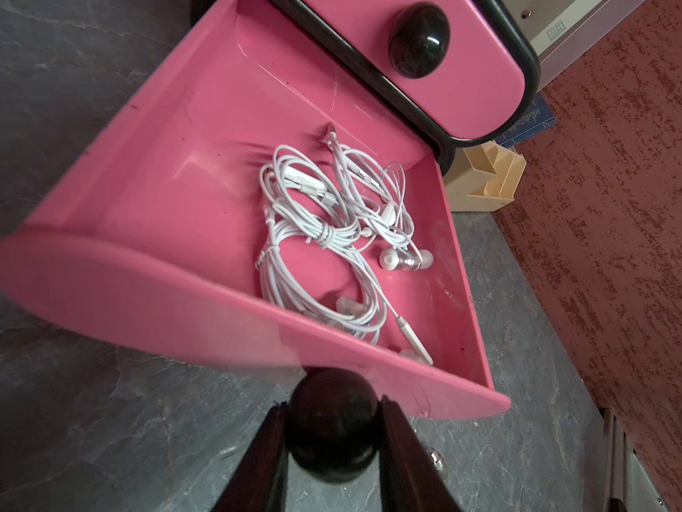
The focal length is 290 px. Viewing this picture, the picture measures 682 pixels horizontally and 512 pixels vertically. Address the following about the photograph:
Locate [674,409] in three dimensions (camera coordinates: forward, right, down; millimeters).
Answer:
(517, 581, 250)

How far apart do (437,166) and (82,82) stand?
25.1cm

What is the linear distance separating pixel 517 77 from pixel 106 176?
0.209 meters

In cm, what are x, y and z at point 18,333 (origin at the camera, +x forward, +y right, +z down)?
(12.3, -14.2, 3.2)

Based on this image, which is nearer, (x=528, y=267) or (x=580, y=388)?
(x=580, y=388)

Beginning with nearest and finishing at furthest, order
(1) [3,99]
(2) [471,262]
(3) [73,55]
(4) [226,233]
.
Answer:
1. (4) [226,233]
2. (1) [3,99]
3. (3) [73,55]
4. (2) [471,262]

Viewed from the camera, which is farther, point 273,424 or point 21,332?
point 21,332

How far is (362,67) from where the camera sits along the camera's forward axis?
166 millimetres

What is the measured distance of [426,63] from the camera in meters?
0.143

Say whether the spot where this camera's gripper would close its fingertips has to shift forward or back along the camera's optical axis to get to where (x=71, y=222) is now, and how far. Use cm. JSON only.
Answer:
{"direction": "back", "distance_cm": 2.9}

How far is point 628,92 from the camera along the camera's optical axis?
0.505 m

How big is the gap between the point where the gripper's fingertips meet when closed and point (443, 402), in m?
0.047

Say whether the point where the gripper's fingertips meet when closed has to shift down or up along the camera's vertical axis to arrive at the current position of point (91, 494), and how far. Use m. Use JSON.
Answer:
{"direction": "down", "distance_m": 0.044}

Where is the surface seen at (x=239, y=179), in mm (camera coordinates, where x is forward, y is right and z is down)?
(133, -48, -33)

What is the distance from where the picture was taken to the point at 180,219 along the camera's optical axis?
0.357 feet

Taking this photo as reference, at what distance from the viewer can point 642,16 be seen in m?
0.484

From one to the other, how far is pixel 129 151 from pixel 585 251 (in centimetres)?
72.5

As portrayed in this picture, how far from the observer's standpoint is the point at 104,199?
0.256 feet

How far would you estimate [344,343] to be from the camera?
8.3cm

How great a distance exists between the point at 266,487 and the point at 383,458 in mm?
36

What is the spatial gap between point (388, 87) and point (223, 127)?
10.0 centimetres

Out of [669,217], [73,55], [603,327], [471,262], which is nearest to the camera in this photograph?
[73,55]

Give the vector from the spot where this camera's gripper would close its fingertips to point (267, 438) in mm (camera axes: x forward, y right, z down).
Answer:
(-20, -17, -5)

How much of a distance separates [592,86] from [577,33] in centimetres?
31.5

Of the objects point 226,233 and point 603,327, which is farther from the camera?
point 603,327

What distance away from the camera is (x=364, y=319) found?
137mm

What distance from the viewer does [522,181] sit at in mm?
626
